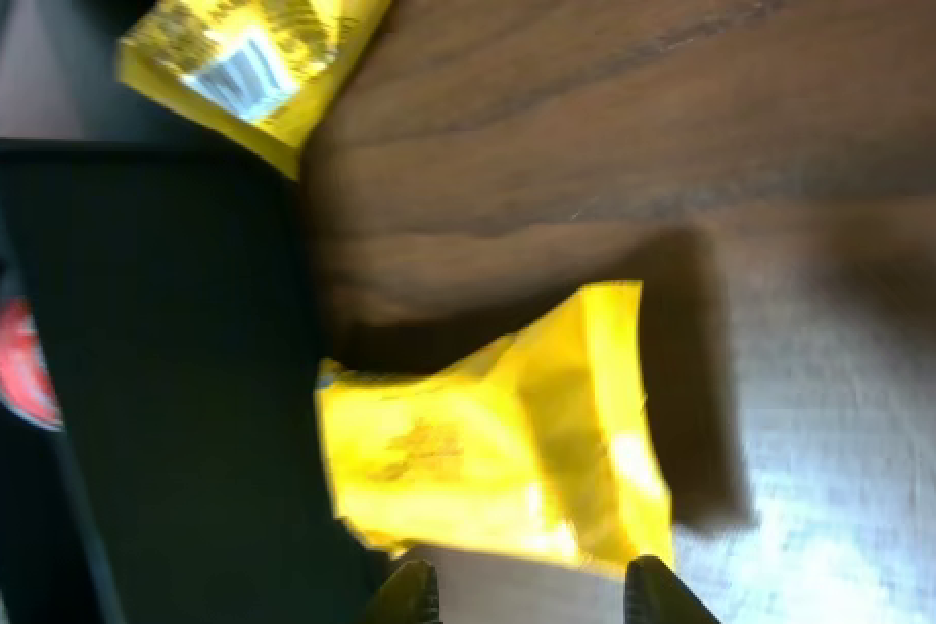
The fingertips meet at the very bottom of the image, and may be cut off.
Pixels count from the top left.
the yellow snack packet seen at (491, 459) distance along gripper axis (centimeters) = 4.7
